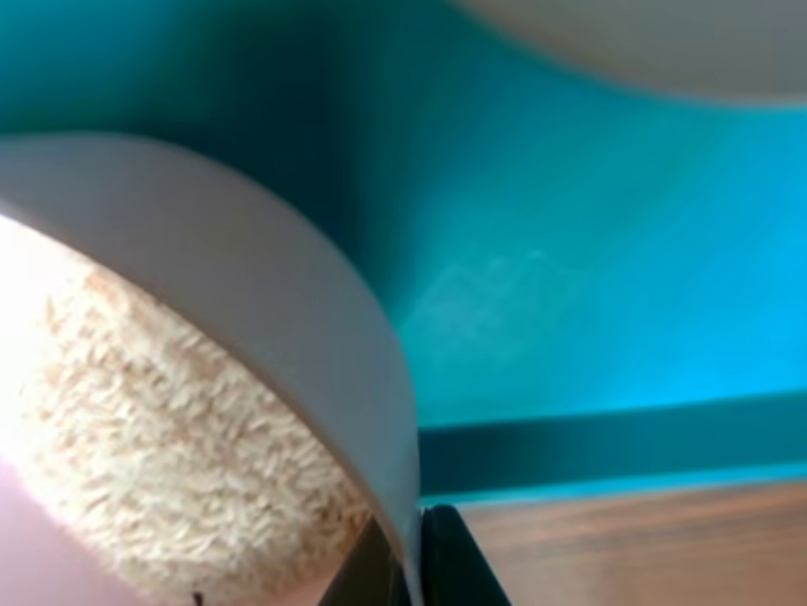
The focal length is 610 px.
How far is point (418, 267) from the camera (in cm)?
13.8
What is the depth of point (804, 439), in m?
0.151
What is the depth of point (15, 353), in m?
0.125
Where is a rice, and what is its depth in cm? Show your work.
Position in the image: (164, 455)
Edges: (24, 330), (301, 582)
Size in pixels = sqrt((301 - 24)^2 + (582 - 330)^2) = 374 px
True size: about 8.0 cm
Distance from the camera = focal length * true size / size in pixels = 610 * 8.0 / 374 = 13.0 cm
